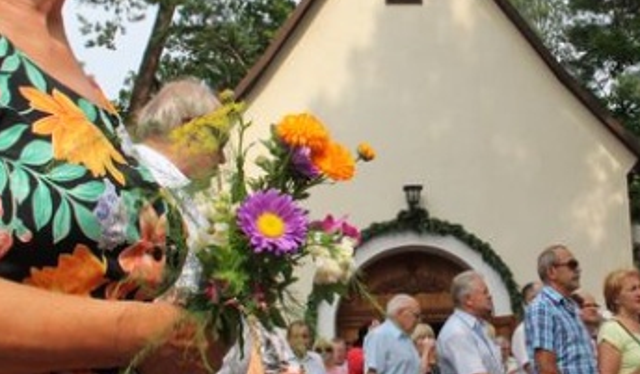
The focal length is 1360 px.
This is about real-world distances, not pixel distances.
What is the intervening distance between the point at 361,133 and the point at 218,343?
20.2 m

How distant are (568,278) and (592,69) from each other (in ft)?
90.1

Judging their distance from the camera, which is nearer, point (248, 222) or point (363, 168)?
point (248, 222)

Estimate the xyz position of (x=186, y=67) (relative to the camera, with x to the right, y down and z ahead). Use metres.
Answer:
(-2.97, -2.67, 30.67)

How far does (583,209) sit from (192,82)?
18008 mm

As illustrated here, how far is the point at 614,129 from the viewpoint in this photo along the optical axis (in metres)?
21.9

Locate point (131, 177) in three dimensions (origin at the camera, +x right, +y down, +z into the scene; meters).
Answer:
(-0.29, -0.01, 2.11)

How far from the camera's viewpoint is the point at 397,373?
1151 centimetres

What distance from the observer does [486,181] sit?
21770 millimetres

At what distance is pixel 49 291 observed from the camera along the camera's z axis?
1.95 metres

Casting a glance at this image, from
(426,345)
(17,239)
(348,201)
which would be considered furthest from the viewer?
(348,201)

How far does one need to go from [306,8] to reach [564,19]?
2885cm

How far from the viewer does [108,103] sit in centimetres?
227

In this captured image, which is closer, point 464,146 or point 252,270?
point 252,270

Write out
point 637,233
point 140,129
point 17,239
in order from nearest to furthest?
point 17,239
point 140,129
point 637,233

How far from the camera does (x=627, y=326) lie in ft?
29.9

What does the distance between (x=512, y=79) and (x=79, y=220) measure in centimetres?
2067

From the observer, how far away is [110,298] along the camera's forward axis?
2055 millimetres

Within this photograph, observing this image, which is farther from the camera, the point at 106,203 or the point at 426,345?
the point at 426,345

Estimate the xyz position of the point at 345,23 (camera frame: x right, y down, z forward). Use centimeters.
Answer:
(42, -273, 2256)

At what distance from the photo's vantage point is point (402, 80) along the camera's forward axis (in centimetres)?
2231

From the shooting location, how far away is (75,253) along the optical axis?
198 centimetres

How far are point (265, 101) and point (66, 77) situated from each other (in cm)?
2013
